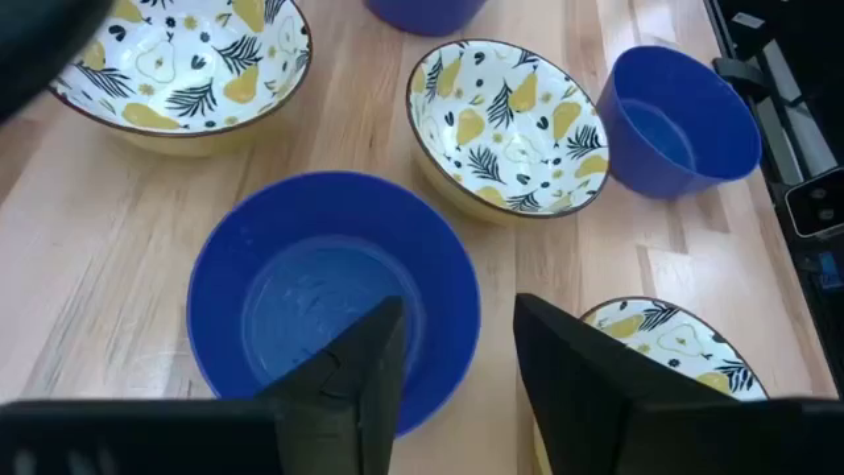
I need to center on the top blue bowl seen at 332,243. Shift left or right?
Should be left.
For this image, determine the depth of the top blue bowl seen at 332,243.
The top blue bowl seen at 332,243 sits about 228mm away.
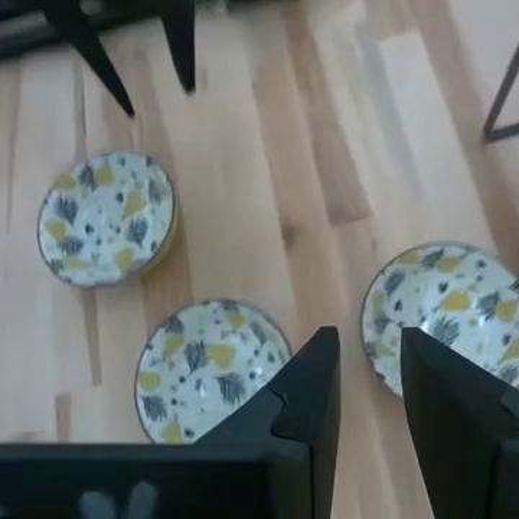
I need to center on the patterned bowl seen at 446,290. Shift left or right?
Should be right.
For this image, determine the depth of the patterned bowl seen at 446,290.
The patterned bowl seen at 446,290 sits about 369mm away.
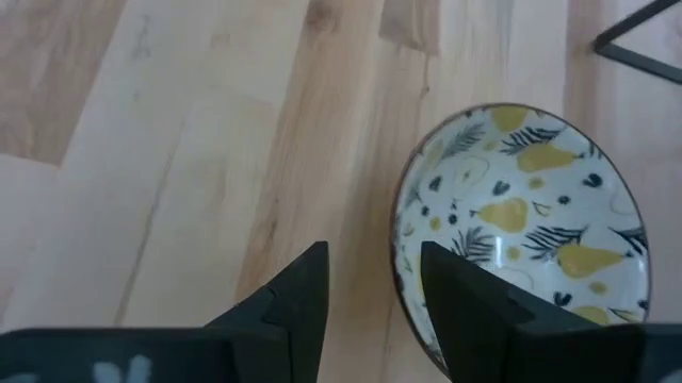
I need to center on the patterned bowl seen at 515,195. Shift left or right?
Should be right.
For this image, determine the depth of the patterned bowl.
The patterned bowl sits about 180mm away.
